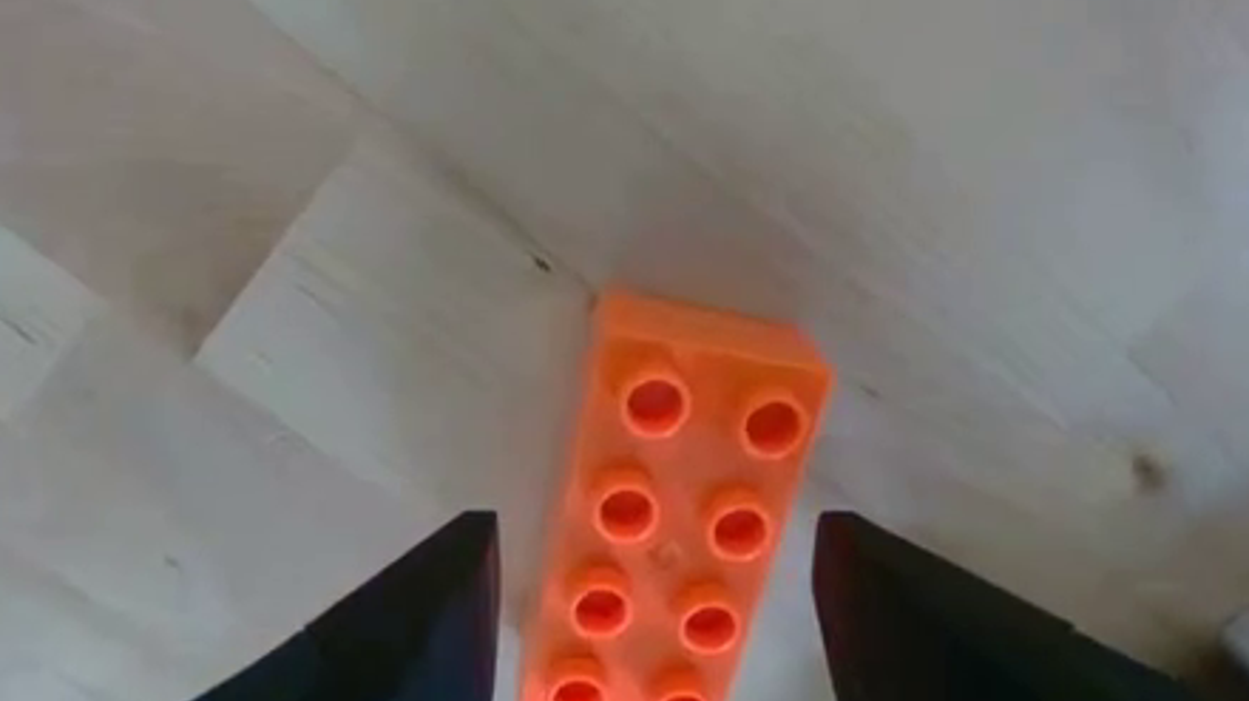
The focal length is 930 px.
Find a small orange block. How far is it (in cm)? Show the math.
Location: (711, 381)
Edge pixels: (560, 498), (777, 547)
Size in the image = sqrt((777 - 560)^2 + (547 - 498)^2) = 222 px
Physical size ≈ 3.2 cm
Distance from the camera = focal length * physical size / size in the image = 930 * 3.2 / 222 = 13.4 cm
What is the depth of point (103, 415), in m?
0.153
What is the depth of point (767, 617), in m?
0.170
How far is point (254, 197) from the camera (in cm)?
14.0
